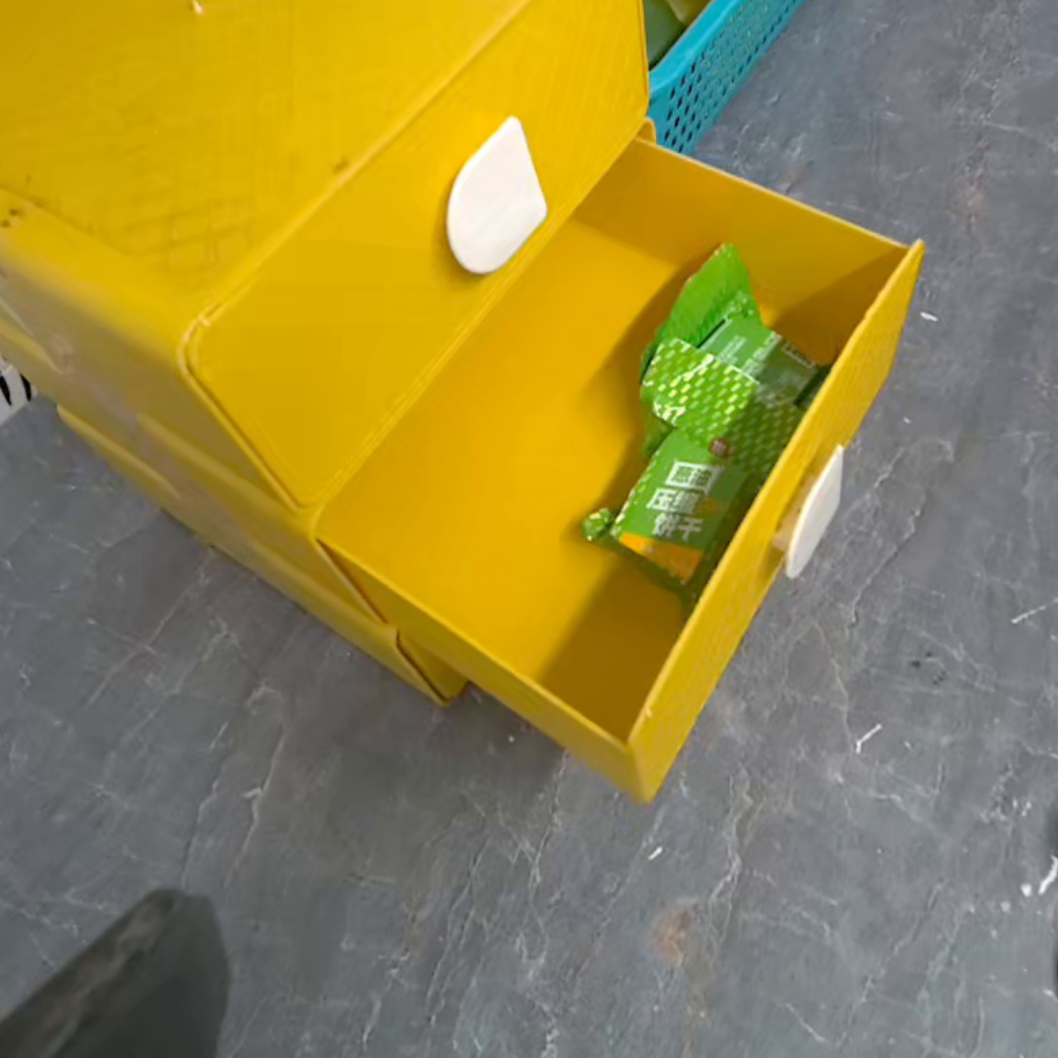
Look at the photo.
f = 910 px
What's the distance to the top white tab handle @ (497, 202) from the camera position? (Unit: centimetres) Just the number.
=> 26.2
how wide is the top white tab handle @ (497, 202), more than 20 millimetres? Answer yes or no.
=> yes
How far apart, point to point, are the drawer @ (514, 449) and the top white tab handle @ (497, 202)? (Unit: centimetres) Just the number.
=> 10.9
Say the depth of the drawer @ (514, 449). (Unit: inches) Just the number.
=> 13.6
